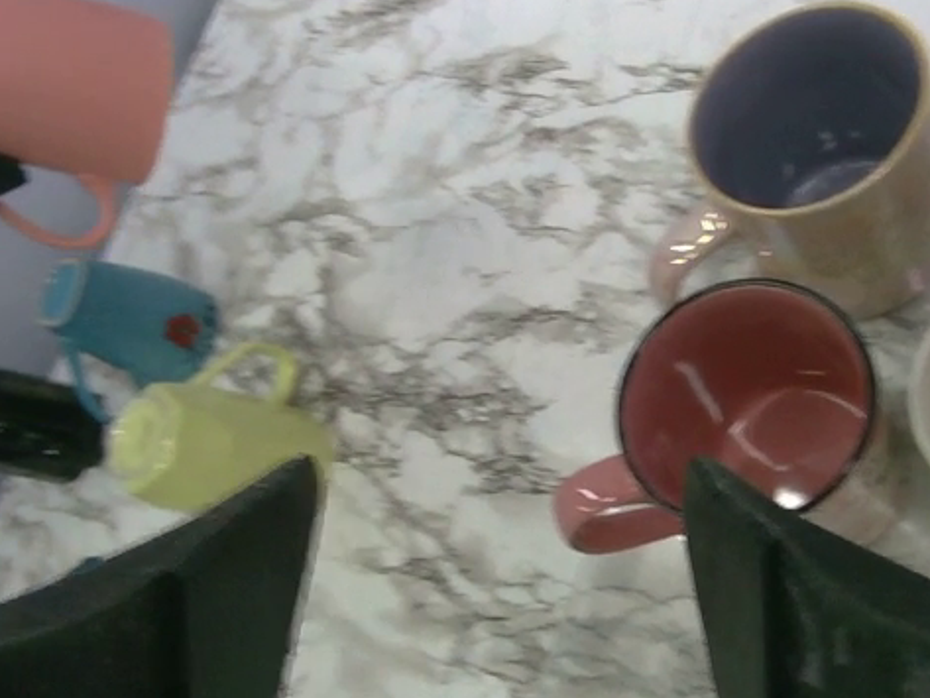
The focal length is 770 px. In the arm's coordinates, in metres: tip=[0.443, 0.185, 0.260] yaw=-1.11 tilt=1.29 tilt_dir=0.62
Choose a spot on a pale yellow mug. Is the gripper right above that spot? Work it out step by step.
Pale yellow mug: pixel (191, 441)
Spot straight below the gripper: (779, 590)
Offset right in the picture ≈ -0.282 m
Offset up in the picture ≈ 0.087 m
Picture right, in the arm's axes = (cos(yaw), sin(yaw)) = (cos(-1.11), sin(-1.11)) = (0.445, -0.896)
Picture up, in the arm's axes = (-sin(yaw), cos(yaw)) = (0.896, 0.445)
Move = offset right · picture right + offset up · picture up = -0.282 · (0.445, -0.896) + 0.087 · (0.896, 0.445) = (-0.048, 0.291) m
Goal = tip + move = (0.443, 0.185) + (-0.048, 0.291) = (0.395, 0.476) m
Length of the move = √((-0.048)² + 0.291²) = 0.295 m
Lined up (within 0.02 m)? 0.295 ≥ 0.02, so no
